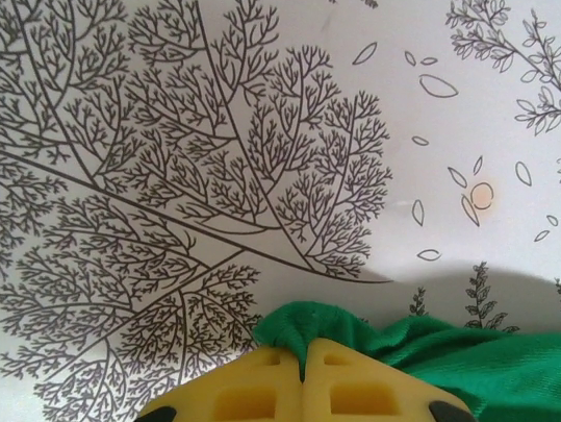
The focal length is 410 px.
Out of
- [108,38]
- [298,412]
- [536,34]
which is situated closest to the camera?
[298,412]

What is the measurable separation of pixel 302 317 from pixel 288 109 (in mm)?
49

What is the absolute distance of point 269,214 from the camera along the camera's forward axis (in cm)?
9.6

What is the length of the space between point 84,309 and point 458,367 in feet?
0.306

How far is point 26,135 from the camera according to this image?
8.3 cm

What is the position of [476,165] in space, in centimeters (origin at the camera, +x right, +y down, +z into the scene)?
(5.2, -1.2, 10.6)

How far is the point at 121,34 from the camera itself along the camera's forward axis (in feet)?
0.275

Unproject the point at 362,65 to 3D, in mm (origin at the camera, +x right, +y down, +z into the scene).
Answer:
(20, -35, 95)

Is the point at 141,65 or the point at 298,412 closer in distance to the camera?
the point at 298,412

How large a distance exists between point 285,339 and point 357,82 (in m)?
0.061

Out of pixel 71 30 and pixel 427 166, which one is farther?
pixel 427 166

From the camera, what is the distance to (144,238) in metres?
0.091

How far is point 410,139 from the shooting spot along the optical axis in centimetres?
10.1

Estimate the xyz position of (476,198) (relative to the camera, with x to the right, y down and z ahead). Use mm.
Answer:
(53, -3, 108)

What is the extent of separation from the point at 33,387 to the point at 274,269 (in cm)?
6.0

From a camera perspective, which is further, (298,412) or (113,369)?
(113,369)

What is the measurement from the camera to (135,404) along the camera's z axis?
0.318 feet

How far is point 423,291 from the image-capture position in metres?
0.109

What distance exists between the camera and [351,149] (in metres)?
0.098

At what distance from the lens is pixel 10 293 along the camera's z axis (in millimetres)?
87

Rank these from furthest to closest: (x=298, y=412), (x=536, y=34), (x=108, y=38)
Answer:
(x=536, y=34) > (x=108, y=38) > (x=298, y=412)

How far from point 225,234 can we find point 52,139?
41 millimetres
